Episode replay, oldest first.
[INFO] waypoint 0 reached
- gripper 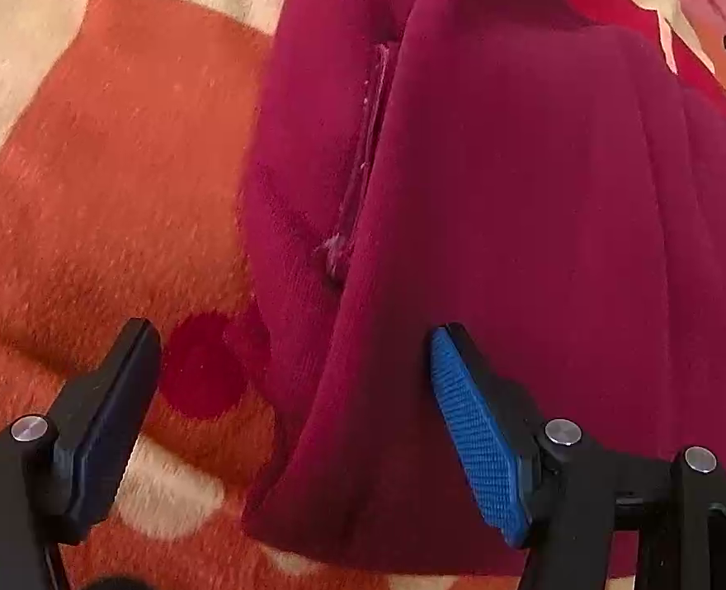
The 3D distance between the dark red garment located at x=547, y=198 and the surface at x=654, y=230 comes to 5.1 cm.
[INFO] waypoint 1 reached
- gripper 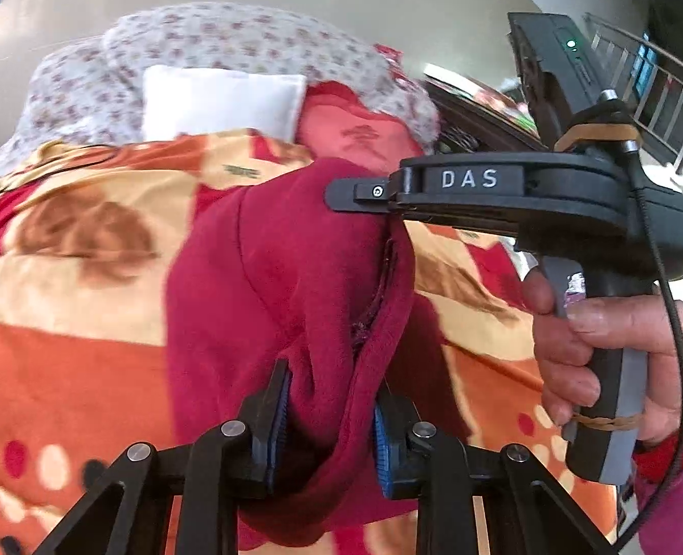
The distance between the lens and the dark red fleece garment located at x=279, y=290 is 13.7 cm.
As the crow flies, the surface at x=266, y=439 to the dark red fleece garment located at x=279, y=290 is 7.4 cm.
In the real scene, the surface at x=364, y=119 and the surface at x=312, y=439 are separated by 91.1 cm, point to point.
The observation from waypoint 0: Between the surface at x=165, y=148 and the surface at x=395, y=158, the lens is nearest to the surface at x=395, y=158.
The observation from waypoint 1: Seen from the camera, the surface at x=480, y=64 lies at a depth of 127.3 cm.
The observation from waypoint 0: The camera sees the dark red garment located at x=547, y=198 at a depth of 14.2 cm.
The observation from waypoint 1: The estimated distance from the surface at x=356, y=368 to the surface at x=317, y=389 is 1.5 cm.
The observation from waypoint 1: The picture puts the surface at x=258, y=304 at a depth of 13.9 cm.
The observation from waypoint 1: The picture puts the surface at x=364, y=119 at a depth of 83.9 cm.
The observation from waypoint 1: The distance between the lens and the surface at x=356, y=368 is 10.2 cm.
